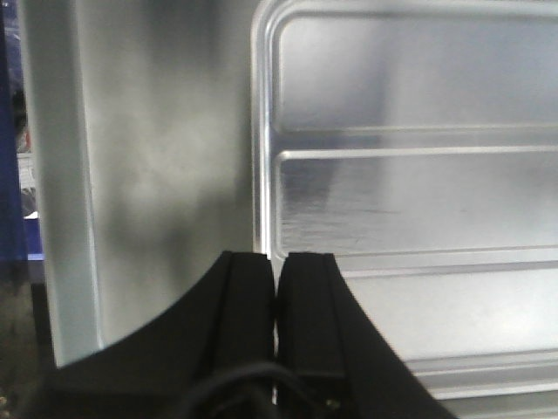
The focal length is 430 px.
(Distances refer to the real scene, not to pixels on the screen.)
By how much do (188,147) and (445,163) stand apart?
91 mm

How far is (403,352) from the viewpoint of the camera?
6.52 inches

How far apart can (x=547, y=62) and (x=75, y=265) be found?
0.179 metres

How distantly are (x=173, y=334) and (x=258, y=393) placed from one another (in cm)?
1.9

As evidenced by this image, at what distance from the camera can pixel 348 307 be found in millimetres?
90

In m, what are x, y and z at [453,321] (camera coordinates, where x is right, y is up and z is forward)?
(0.070, -0.050, 0.165)

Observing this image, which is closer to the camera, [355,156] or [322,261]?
[322,261]

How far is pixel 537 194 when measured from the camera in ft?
0.521

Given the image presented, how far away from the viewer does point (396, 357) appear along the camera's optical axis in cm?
7.5

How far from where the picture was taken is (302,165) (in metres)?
0.151

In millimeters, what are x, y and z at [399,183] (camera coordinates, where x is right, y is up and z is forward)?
(47, 2, 155)

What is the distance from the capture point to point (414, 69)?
14.8cm

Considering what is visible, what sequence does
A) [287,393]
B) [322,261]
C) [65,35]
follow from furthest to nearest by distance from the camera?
[65,35] → [322,261] → [287,393]

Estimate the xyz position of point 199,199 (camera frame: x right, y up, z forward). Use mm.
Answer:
(-25, -3, 155)

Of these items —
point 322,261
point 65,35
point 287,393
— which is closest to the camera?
point 287,393

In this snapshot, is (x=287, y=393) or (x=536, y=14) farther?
(x=536, y=14)

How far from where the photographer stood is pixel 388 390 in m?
0.065

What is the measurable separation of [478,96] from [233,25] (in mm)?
87

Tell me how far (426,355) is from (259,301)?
0.343 ft

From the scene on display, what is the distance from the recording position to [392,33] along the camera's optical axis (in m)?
0.144

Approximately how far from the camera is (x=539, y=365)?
0.169m

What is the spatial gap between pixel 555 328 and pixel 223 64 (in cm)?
16.2

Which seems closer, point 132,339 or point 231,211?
point 132,339
